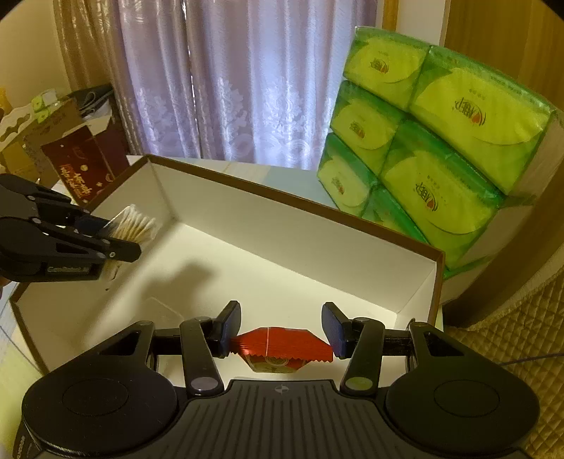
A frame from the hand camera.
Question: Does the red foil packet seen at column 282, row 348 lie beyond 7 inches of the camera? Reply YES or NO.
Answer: NO

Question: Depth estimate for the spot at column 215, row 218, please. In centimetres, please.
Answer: approximately 31.1 centimetres

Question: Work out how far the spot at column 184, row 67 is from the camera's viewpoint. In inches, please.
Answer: approximately 39.5 inches

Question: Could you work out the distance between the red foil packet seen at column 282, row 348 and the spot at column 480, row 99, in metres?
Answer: approximately 0.219 metres

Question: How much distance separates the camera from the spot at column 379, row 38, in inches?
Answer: approximately 8.5 inches

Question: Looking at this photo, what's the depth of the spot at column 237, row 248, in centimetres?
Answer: approximately 33.7 centimetres

